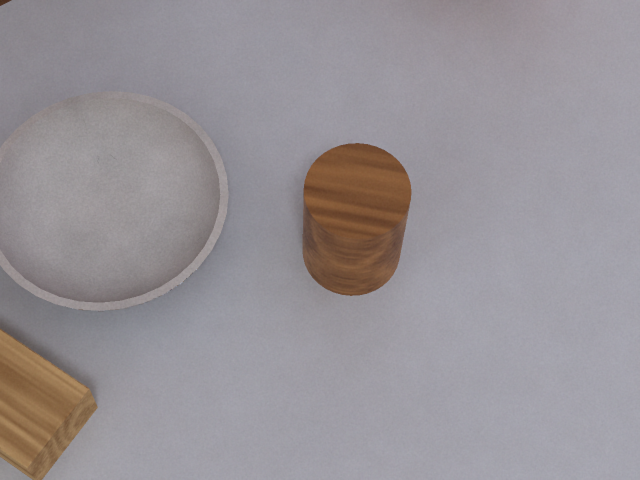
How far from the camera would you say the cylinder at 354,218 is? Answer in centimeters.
approx. 42.0cm
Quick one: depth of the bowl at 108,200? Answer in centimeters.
approx. 47.1cm
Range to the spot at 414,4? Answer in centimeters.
approx. 51.7cm
